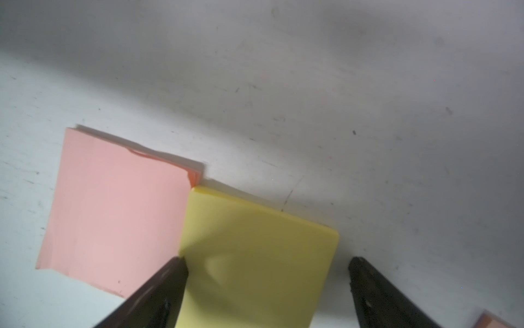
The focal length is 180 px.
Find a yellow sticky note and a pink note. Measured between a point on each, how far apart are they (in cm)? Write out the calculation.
Yellow sticky note: pixel (259, 254), depth ≈ 8.3 cm
Pink note: pixel (113, 234), depth ≈ 8.9 cm
Gap in the image plane ≈ 7.1 cm
Depth gap = 8.9 − 8.3 = 0.6 cm
Total distance = √(gap in the image plane² + depth gap²) = √(7.1² + 0.6²) = 7.1 cm
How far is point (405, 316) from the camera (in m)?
0.06
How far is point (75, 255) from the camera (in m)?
0.09
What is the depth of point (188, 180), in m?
0.09
